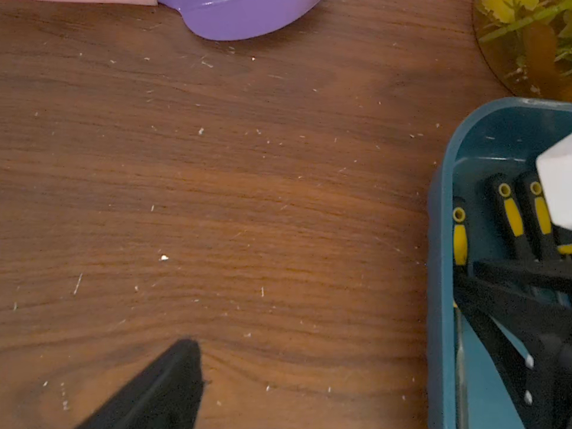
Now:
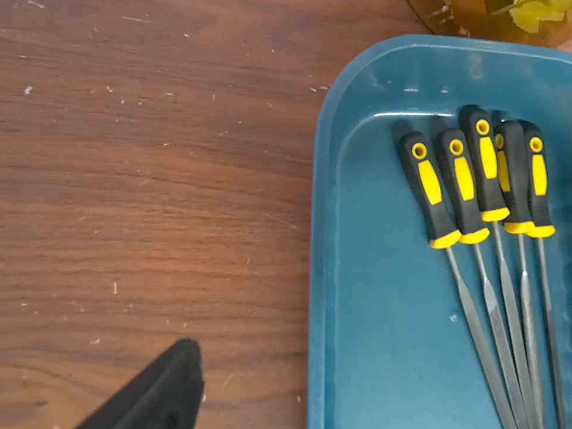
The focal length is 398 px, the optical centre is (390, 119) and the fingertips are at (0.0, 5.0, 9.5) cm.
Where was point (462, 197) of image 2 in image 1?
[541, 231]
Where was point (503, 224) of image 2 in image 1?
out of view
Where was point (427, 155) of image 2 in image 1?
[510, 193]
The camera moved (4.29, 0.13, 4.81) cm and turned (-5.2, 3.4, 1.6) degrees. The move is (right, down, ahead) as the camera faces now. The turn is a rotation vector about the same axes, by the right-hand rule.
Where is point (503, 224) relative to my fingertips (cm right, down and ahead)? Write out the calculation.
Same point in image 1: out of view, so can't triangulate
Depth by eye ≈ 23.7 cm
Right of the camera ≈ 6.8 cm
Down from the camera ≈ 5.8 cm
From the fingertips = (right, down, depth) - fingertips = (6.8, 5.8, 23.7) - (0.0, 5.0, 9.5) = (6.8, 0.8, 14.2) cm
Between the fingers? no
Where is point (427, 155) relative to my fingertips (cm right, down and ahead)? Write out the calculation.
Same point in image 1: (510, 193)
Lens distortion: small
Without the rotation = (510, 193) rotated by (5.2, -3.4, -1.6) degrees = (485, 152)
Parallax in x = 485 - 427 = 58 px
Pixels from centre = 485 - 390 = 95 px
Depth = (focal length * move right - pixels from centre * move ahead) / parallax = (398 * 4.29 - 95 * 4.81) / 58 = (1707.42 - 456.95) / 58 = 1250.47 / 58 = 21.6 cm
Right of the camera ≈ 2.0 cm
Down from the camera ≈ 1.8 cm
From the fingertips = (right, down, depth) - fingertips = (2.0, 1.8, 21.6) - (0.0, 5.0, 9.5) = (2.0, -3.2, 12.1) cm
Between the fingers? no
